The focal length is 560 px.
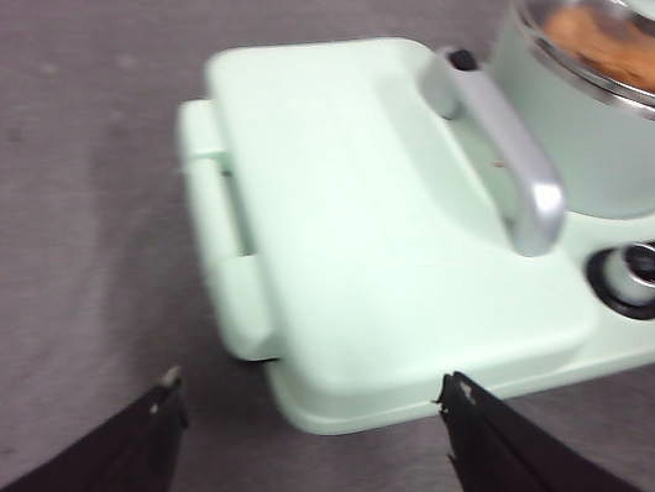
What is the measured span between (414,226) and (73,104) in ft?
1.036

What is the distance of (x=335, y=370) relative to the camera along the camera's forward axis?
0.820 feet

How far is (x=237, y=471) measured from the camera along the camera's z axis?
30.2cm

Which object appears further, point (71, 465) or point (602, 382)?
point (602, 382)

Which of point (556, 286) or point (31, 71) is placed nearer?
point (556, 286)

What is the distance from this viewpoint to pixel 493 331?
270 mm

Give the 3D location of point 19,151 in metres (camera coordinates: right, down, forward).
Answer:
(-0.231, -0.071, 0.420)

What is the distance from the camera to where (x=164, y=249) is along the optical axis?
383mm

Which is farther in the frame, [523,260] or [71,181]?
[71,181]

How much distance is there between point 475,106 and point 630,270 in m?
0.128

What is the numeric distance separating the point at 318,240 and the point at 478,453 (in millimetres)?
199

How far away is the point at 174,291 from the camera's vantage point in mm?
364

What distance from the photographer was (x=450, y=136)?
0.352m

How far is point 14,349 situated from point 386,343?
0.728 feet

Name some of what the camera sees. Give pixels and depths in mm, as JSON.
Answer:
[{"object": "orange-brown wrinkled potato", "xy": [617, 45], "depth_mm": 365}]

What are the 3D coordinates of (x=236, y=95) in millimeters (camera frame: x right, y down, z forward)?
(-57, -95, 355)

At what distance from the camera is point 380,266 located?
0.935 ft

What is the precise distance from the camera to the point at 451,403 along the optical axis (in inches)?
4.40
